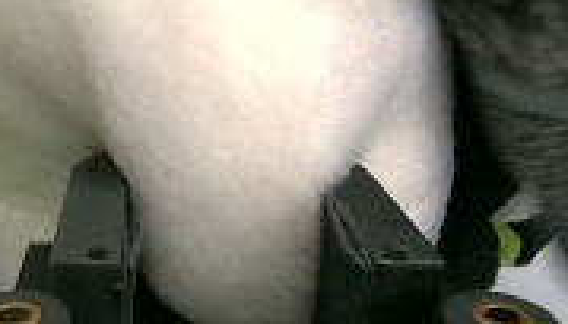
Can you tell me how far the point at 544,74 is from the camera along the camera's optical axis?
4.90 inches

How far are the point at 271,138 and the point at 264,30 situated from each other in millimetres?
24

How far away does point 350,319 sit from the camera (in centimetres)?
8.0

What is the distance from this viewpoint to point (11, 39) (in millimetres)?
92

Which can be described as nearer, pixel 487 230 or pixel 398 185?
pixel 398 185

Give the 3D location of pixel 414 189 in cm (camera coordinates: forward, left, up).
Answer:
(10.8, -1.9, -0.4)

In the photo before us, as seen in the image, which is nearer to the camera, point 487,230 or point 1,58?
point 1,58

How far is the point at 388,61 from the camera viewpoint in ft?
0.319

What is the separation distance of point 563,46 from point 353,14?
0.141 ft

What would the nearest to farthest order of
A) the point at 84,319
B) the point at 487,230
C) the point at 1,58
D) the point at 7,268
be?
the point at 84,319 < the point at 1,58 < the point at 7,268 < the point at 487,230

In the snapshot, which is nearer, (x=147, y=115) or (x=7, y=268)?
(x=147, y=115)

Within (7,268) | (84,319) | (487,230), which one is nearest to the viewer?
(84,319)

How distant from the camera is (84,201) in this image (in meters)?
0.086

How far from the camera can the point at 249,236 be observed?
0.292 feet

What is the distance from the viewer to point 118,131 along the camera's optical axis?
3.51 inches

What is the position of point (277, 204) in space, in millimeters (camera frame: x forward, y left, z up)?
(88, 1, -5)

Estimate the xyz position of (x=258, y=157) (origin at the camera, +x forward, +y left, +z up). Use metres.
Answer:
(0.087, 0.003, 0.001)

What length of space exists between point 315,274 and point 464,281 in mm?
66

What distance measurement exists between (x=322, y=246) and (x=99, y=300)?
0.099 feet

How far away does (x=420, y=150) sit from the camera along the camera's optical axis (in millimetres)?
107

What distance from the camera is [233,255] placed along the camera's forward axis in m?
0.090

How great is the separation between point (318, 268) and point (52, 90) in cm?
4.4
